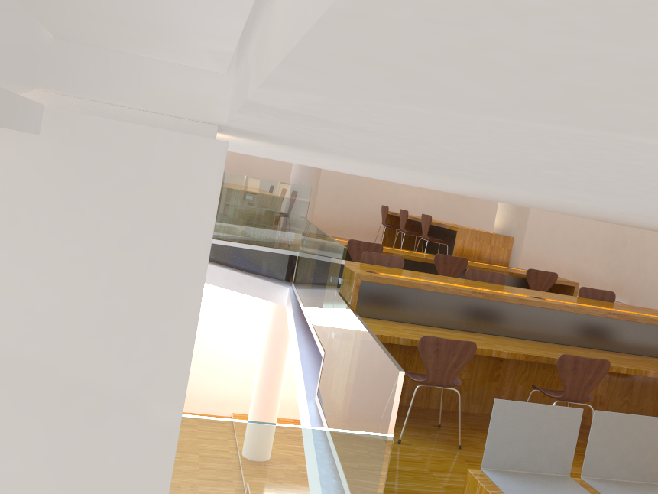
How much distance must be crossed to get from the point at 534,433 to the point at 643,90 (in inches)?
120

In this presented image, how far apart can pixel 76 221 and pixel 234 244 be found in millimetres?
6583

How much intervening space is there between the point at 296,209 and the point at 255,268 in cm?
88

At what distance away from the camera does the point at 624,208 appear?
1590mm

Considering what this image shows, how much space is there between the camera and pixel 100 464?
49.8 inches

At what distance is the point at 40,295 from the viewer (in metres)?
1.21

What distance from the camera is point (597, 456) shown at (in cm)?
322

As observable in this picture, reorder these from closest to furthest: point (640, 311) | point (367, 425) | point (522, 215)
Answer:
point (367, 425)
point (640, 311)
point (522, 215)

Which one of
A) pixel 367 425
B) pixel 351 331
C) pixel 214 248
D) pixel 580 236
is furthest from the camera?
pixel 580 236

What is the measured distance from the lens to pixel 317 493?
9.34ft

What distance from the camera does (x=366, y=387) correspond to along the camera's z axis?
11.3ft

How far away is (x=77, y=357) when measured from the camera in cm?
123

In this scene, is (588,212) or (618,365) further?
(618,365)

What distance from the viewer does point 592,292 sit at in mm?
6252

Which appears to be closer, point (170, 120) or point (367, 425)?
point (170, 120)

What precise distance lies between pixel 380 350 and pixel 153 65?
232 centimetres

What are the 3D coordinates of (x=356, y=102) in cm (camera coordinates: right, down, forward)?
(2, -13, 61)

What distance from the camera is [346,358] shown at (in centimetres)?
407

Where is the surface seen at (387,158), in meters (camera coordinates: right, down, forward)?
(0.12, -0.18, 1.35)

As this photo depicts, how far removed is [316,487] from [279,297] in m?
5.17

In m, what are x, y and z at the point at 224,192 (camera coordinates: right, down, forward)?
(-1.18, -0.62, 7.66)

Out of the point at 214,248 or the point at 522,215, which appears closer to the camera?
the point at 214,248

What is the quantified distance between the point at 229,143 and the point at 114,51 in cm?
85
